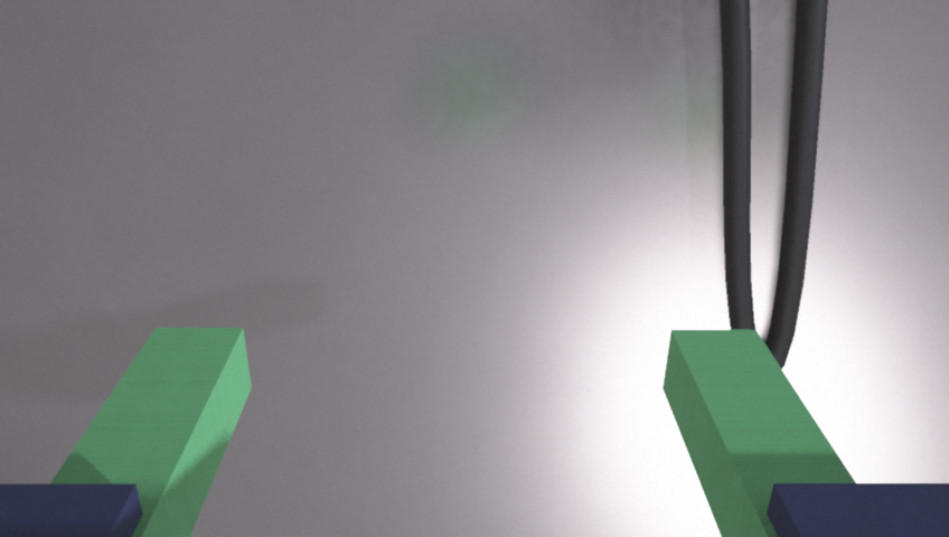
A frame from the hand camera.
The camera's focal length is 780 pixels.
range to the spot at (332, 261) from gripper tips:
3 inches.
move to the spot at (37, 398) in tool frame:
5 inches left; 3 inches down; 4 inches forward.
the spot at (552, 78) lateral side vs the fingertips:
Right.
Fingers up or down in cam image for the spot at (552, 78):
Up.
